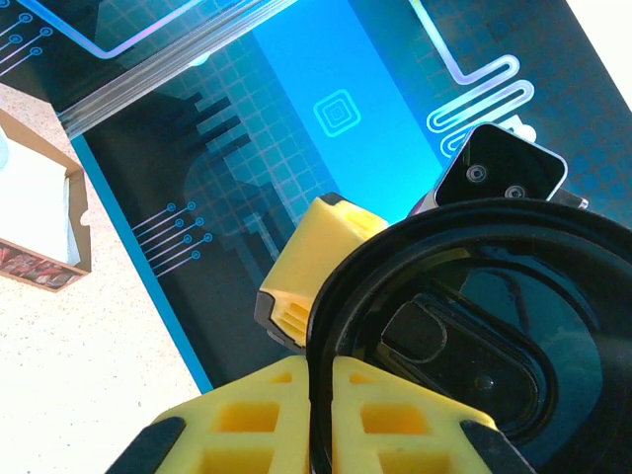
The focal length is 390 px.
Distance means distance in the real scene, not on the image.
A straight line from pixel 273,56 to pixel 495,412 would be 79.0 cm long.
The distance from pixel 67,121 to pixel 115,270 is 34.6 cm.
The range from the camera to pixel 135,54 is 72.7 cm.
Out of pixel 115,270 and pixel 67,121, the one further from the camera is pixel 67,121.
